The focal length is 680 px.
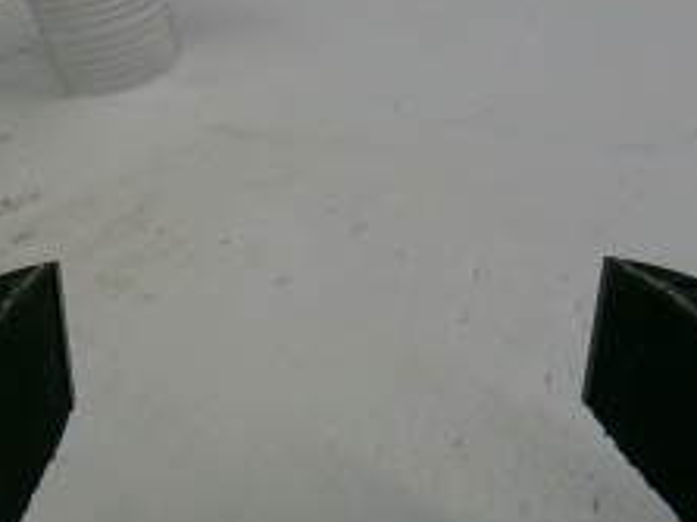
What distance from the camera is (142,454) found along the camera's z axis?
158 millimetres

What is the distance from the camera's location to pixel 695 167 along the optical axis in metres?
0.228

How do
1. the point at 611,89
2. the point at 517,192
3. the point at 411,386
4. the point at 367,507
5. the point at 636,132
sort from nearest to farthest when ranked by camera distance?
1. the point at 367,507
2. the point at 411,386
3. the point at 517,192
4. the point at 636,132
5. the point at 611,89

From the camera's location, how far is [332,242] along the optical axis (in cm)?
21.8

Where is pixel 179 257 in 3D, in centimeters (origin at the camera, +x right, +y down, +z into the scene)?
(-5.6, -0.1, 22.0)

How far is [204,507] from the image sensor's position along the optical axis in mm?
145

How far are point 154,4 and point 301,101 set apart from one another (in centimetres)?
10.8

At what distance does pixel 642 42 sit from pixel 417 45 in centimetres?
9.7

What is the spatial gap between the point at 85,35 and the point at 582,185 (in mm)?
247

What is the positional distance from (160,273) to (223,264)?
21 millimetres

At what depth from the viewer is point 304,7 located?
410 mm

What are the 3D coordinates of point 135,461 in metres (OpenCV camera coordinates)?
(-0.051, 0.048, 0.156)

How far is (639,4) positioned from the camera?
342 millimetres

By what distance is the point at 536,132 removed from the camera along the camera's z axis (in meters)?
0.258

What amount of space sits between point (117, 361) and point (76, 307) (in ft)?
0.106

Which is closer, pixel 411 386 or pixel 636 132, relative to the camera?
pixel 411 386

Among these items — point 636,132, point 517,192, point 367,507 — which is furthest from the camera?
point 636,132

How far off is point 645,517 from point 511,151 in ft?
0.469

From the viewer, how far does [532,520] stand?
13.8cm

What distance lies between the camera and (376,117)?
28.4 centimetres

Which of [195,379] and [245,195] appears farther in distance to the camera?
[245,195]

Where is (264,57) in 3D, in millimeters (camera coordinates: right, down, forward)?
(-45, -107, 355)

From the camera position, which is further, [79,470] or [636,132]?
[636,132]
